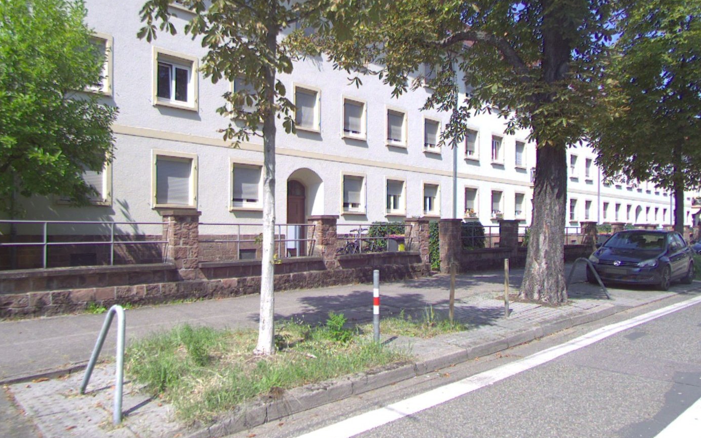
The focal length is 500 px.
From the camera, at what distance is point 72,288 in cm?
744

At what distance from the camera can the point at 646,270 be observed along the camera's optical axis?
42.7 feet

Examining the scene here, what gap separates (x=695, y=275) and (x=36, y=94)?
1699cm

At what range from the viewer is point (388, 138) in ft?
74.5

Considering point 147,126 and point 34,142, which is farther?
point 147,126

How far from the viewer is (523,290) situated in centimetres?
977

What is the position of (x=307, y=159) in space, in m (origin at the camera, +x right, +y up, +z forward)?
(-1.65, 2.15, 19.02)

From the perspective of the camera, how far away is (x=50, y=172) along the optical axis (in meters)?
8.48

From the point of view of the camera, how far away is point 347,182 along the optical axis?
2082 cm

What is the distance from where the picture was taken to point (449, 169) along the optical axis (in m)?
25.8

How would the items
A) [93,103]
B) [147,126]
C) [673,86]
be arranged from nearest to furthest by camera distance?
[93,103], [147,126], [673,86]

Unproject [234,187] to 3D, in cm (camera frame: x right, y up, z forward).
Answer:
(-396, 105, 1685)

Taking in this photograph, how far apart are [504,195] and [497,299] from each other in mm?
21305

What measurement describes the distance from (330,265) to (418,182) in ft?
43.5

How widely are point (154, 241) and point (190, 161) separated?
7.35 meters

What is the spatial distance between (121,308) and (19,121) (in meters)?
3.79

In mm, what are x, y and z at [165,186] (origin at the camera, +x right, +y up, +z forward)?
(-5708, 976, 15020)

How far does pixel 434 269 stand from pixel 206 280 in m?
8.51

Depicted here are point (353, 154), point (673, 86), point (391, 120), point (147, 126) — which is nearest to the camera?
point (147, 126)

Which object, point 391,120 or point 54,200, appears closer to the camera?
point 54,200

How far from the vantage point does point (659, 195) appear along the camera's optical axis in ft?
168

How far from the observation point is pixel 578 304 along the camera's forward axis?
9131mm
